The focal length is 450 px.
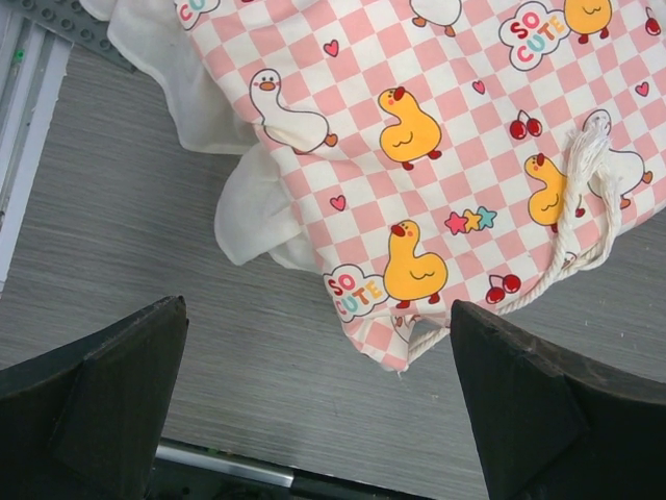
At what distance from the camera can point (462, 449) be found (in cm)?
37.6

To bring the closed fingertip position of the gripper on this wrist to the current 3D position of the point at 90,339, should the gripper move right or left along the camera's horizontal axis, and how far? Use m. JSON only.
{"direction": "left", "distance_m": 0.052}

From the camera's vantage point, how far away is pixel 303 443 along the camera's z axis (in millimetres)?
363

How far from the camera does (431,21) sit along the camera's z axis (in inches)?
10.51

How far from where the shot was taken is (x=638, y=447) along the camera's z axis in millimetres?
61

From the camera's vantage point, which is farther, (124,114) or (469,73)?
(124,114)

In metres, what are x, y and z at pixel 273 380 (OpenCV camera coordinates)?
(-0.048, 0.105, 0.362)

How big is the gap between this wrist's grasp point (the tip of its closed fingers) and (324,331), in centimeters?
22.2

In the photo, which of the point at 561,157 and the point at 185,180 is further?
the point at 185,180

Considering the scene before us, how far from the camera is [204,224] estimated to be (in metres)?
0.357

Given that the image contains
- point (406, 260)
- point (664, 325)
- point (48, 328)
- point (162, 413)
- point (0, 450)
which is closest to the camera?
point (0, 450)

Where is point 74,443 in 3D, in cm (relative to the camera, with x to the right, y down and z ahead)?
(-4.8, 3.6, 8.1)

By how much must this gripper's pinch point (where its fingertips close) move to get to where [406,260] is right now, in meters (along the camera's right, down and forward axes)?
(0.048, -0.012, 0.114)

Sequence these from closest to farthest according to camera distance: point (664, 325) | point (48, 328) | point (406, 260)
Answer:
point (406, 260) → point (48, 328) → point (664, 325)

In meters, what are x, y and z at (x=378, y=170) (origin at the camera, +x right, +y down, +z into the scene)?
(0.027, -0.047, 0.265)

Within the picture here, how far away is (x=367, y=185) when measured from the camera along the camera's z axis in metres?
0.259

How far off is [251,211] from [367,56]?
12.1 cm

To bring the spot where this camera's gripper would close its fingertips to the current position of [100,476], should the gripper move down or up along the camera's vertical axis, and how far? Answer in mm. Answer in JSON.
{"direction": "down", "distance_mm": 28}

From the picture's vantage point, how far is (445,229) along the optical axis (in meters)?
0.276

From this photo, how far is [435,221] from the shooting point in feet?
0.898

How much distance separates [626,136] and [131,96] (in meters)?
0.359

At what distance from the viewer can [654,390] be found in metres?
0.070

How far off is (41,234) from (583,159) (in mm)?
389

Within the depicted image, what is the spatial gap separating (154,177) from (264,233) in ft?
0.399

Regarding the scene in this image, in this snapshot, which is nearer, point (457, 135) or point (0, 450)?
point (0, 450)

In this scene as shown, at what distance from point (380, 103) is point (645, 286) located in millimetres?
296
